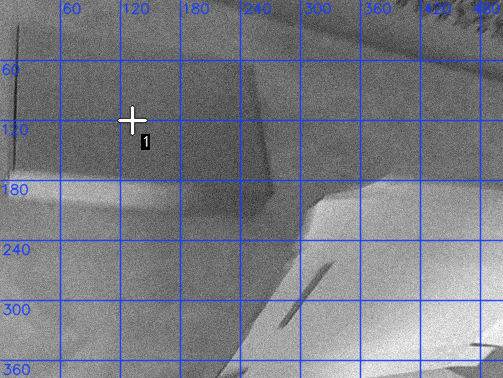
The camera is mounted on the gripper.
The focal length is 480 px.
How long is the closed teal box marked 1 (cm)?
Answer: My estimate is 19.7 centimetres.
